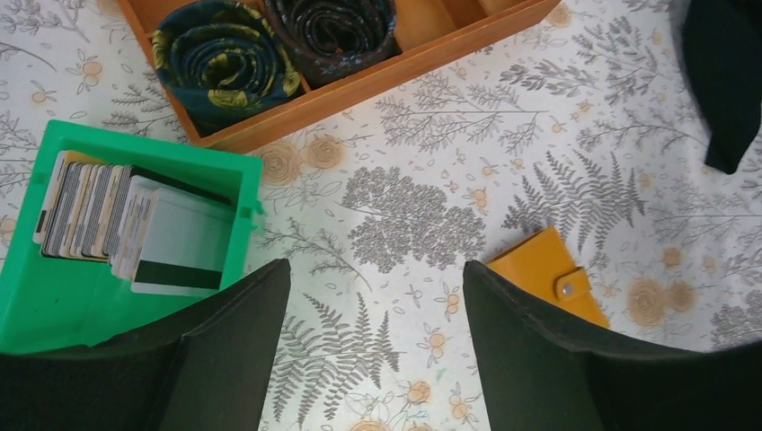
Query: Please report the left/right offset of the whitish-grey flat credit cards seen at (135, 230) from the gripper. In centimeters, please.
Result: 14 to the left
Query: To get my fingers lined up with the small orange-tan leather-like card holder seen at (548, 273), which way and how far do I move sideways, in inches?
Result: 6 to the right
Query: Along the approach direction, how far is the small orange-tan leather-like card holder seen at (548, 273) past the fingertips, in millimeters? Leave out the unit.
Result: 96
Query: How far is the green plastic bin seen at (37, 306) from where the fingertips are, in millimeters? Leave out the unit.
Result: 211
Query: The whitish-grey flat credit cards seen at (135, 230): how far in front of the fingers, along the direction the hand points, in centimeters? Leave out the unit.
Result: 5
